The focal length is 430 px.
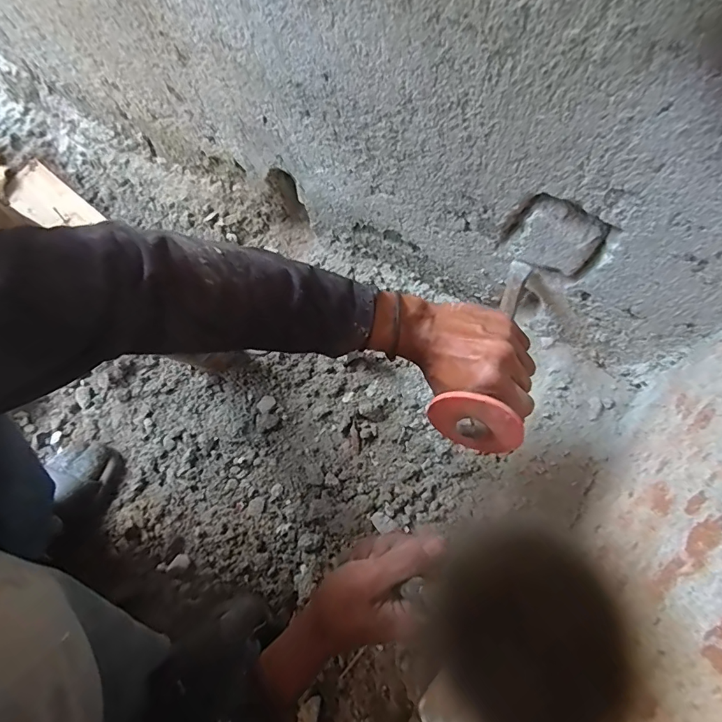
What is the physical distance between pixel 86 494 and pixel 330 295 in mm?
448

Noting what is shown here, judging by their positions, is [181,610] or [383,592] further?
[181,610]

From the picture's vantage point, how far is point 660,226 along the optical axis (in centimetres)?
34.7

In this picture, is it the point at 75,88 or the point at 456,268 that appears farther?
the point at 75,88

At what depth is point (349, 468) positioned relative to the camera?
1.884ft

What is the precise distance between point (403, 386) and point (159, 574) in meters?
0.387

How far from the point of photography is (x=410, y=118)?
393mm

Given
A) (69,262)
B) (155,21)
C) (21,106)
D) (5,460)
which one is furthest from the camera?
(21,106)

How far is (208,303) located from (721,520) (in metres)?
0.344

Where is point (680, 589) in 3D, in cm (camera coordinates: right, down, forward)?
(19.1, 13.6, 25.9)

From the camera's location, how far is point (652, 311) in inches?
16.57

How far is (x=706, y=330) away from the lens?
40.3 centimetres

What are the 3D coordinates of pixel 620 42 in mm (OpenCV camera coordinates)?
(160, -196, 267)

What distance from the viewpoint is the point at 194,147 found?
0.631 metres

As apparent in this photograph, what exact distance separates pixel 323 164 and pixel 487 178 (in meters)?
0.206

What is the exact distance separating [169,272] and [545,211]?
0.327 m

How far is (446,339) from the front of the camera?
0.369 meters

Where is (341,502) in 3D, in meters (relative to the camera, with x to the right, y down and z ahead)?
(-0.025, 0.182, 0.558)

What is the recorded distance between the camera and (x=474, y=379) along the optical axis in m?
0.342

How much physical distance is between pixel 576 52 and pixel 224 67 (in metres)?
0.363

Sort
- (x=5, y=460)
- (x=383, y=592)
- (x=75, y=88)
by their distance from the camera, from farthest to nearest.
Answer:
(x=75, y=88) → (x=5, y=460) → (x=383, y=592)

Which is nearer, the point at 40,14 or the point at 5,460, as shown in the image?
the point at 5,460

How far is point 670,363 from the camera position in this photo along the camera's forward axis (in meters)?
0.453
